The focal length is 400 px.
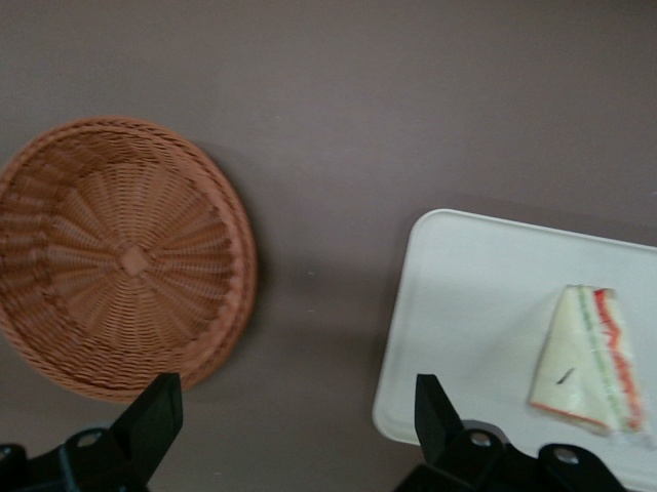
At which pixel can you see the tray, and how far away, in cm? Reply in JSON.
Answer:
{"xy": [462, 308], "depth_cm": 43.2}

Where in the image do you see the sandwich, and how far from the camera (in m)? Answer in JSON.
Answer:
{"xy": [585, 354], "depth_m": 0.426}

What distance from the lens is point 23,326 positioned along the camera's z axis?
42.4 cm

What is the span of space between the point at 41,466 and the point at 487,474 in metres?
0.109

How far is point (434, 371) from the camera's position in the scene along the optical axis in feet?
1.451

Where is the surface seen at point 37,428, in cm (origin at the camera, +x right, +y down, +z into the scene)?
(-36.0, 21.8, 48.6)

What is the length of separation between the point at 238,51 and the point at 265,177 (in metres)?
0.135

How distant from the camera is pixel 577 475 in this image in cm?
8.9

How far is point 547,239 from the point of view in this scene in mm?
417

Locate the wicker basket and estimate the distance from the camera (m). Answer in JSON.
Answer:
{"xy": [123, 257], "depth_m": 0.438}

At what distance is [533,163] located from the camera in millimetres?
411

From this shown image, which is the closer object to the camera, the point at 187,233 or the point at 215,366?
the point at 215,366

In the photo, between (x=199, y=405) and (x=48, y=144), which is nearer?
(x=48, y=144)

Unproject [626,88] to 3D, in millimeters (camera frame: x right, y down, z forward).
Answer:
(296, -164, 398)

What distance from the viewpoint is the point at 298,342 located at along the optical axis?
0.451m

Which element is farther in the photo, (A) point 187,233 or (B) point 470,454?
(A) point 187,233

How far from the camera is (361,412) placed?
0.455 m

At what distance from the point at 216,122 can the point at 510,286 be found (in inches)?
14.29

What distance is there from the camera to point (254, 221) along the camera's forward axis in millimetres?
438

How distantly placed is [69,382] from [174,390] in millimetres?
364
